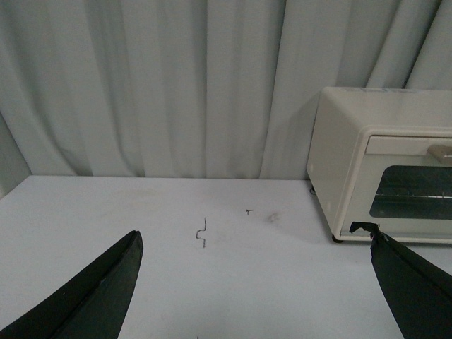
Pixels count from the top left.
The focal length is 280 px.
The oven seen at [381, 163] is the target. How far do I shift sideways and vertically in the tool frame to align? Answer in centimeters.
Move the gripper 19 centimeters right and 10 centimeters down.
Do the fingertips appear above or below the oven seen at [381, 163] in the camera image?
In the camera image, the fingertips are below the oven seen at [381, 163].
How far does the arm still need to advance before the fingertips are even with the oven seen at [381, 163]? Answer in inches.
9 inches ahead.
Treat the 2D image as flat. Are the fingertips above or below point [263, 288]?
The fingertips appear above point [263, 288] in the 2D image.
